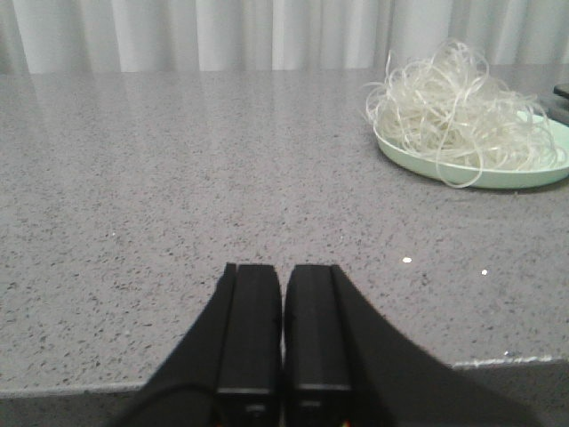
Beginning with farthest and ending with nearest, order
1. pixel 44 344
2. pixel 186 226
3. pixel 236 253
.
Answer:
pixel 186 226, pixel 236 253, pixel 44 344

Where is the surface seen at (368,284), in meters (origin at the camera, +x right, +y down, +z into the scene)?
(0.047, 0.051, 0.247)

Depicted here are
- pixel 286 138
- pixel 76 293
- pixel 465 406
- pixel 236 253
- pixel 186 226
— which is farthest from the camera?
pixel 286 138

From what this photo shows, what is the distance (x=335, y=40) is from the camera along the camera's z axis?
767 mm

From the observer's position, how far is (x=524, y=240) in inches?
11.17

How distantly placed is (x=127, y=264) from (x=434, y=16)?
2.230ft

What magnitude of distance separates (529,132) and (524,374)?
0.727 ft

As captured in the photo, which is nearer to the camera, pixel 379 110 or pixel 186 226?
pixel 186 226

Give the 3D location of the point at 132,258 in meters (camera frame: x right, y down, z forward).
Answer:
(-0.095, 0.040, 0.271)

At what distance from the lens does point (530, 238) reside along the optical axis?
286mm

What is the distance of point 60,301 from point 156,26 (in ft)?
1.998

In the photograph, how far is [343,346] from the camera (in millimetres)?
85

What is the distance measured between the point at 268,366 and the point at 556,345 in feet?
0.613

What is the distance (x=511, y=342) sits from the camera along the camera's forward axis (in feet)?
0.682

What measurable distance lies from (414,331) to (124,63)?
0.692 metres

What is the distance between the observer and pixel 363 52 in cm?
76.5

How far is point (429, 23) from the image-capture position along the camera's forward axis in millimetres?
746

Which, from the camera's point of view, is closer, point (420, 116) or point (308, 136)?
point (420, 116)

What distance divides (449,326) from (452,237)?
0.085 meters

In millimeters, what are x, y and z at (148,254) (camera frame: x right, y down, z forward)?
(-85, 38, 274)

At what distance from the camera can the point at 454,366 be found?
198 millimetres

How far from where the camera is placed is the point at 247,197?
34.0 centimetres

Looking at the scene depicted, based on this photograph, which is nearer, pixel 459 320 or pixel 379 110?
pixel 459 320
